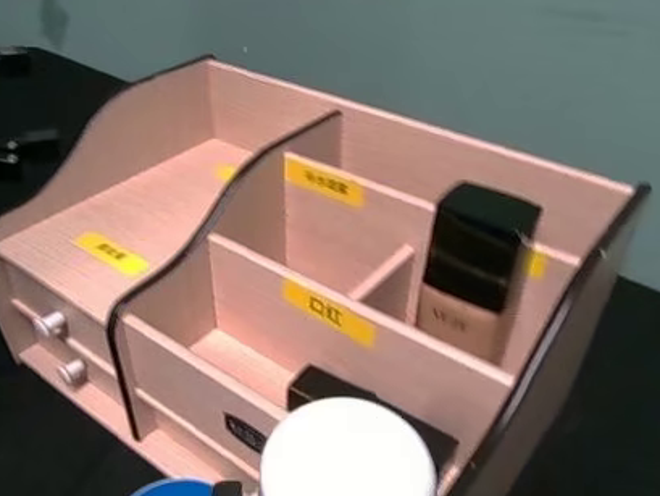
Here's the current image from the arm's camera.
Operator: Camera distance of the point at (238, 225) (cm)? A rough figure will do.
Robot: That's 32 cm.
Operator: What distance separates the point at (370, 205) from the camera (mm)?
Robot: I'd say 316 mm.
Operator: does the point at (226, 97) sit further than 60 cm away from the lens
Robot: No.
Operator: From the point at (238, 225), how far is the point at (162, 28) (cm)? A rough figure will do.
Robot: Just about 45 cm.
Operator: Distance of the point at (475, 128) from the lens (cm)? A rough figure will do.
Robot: Estimated at 51 cm.
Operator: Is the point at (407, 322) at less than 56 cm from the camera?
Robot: Yes.
